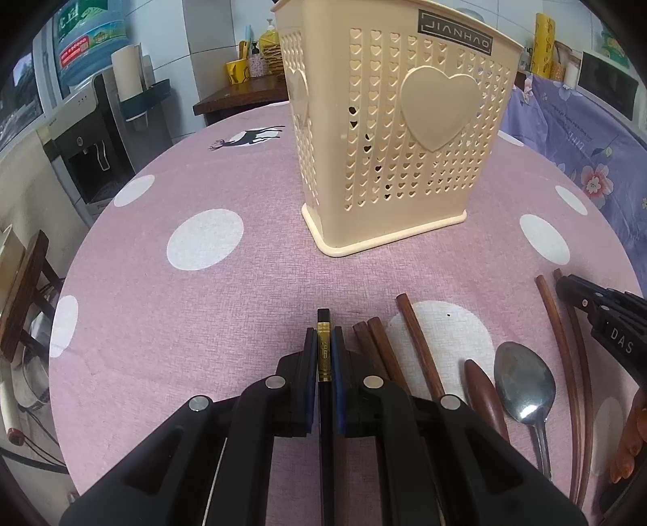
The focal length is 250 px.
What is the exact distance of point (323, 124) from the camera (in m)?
0.10

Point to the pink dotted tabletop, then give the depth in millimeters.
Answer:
[201, 307], 145 millimeters

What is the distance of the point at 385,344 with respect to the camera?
12.3 centimetres

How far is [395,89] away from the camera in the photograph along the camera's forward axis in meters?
0.08

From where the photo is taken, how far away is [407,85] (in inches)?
3.27

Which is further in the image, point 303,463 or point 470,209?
point 470,209

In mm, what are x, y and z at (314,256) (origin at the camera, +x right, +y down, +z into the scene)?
(-6, -10, 166)

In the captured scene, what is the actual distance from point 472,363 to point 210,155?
1.168 feet

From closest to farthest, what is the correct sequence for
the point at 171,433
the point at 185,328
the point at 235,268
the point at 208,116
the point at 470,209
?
the point at 171,433
the point at 185,328
the point at 235,268
the point at 470,209
the point at 208,116

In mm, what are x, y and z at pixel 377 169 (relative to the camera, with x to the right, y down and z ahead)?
(29, -56, 125)

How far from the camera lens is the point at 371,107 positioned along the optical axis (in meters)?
0.09

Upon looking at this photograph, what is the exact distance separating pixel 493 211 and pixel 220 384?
26.2 centimetres

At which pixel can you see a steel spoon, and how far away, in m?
[521,389], 0.093 m

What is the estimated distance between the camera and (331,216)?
0.466 ft

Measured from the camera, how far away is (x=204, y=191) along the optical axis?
22.6 centimetres

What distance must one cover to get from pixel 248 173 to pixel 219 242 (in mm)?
101

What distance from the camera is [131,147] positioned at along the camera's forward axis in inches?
19.96

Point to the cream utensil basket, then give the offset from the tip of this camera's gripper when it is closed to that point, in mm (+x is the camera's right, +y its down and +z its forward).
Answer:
(388, 133), offset (32, -102, -25)

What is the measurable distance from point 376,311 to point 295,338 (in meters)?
0.05

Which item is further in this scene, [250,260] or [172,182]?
[172,182]

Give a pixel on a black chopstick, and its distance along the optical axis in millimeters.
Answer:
[323, 323], 127 millimeters
